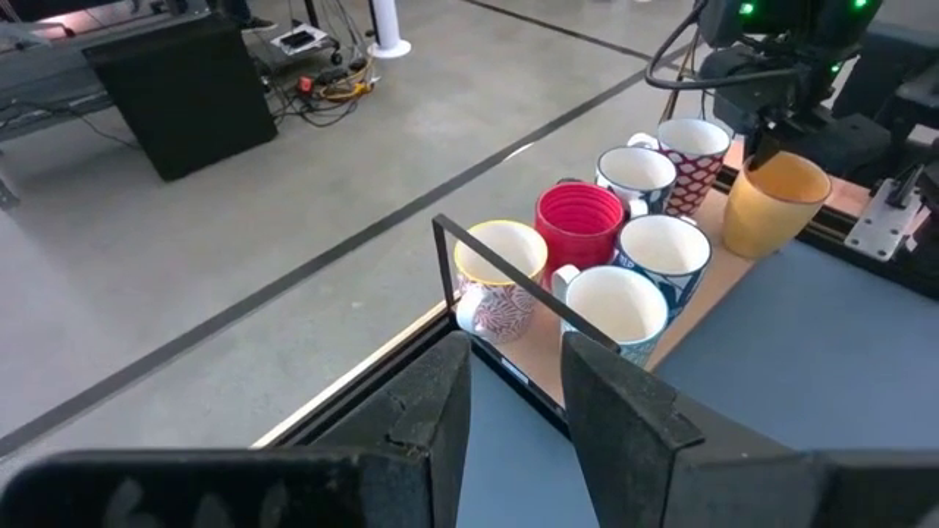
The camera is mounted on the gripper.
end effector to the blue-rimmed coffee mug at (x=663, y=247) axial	12.7 inches
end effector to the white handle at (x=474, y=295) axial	11.7 inches
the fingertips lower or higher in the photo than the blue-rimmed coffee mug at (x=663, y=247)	lower
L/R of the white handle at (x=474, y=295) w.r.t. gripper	left
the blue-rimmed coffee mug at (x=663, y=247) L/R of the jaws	right
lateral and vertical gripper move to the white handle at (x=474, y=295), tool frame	0.4 inches left, then 4.5 inches down
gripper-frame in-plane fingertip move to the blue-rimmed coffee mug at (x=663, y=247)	6.5 inches right, then 3.0 inches down
